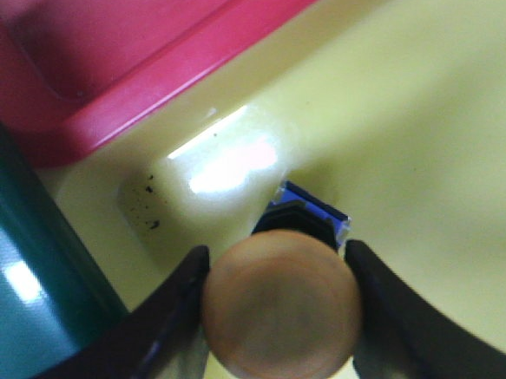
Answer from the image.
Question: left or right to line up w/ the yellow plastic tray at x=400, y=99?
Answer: Right.

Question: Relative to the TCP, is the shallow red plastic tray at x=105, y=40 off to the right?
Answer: No.

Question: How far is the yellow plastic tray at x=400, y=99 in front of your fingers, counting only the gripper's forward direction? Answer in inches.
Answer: 2.8 in.

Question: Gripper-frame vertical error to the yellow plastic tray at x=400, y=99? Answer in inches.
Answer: 1.3 in up.

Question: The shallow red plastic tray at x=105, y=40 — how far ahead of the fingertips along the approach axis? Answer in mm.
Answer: 83 mm.

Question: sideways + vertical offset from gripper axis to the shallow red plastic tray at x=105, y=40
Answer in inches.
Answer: 2.9 in to the left, 2.2 in up.

